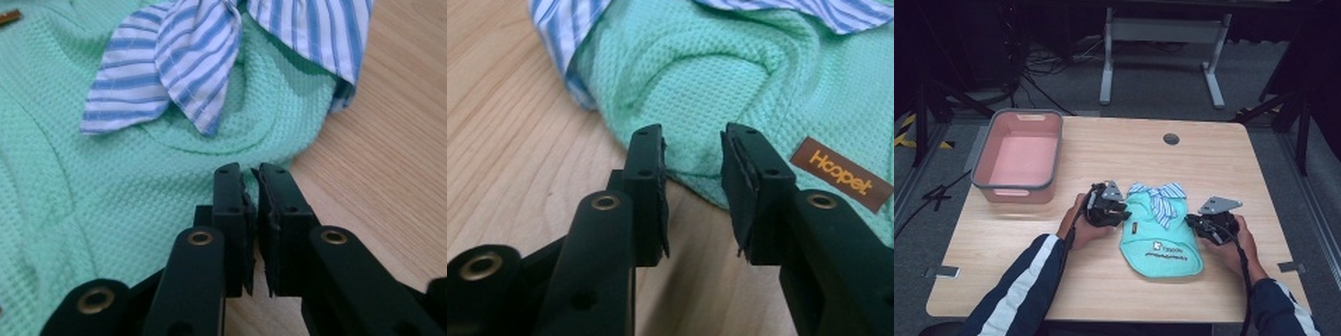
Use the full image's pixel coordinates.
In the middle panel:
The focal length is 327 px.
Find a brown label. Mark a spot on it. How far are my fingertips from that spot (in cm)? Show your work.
Where the fingertips would meet: at (699, 163), depth ≈ 11.2 cm
Brown label: at (842, 174), depth ≈ 10.5 cm
Ahead = object depth - fingertip depth = 10.5 - 11.2 = -0.7 cm
Right of the fingertips ≈ 4.6 cm
Down from the fingertips ≈ 0.4 cm
Total distance = √(ahead² + right² + down²) = √((-0.7)² + 4.6² + 0.4²) = 4.7 cm
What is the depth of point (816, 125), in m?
0.11
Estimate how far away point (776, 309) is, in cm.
9.5
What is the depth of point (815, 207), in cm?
6.4
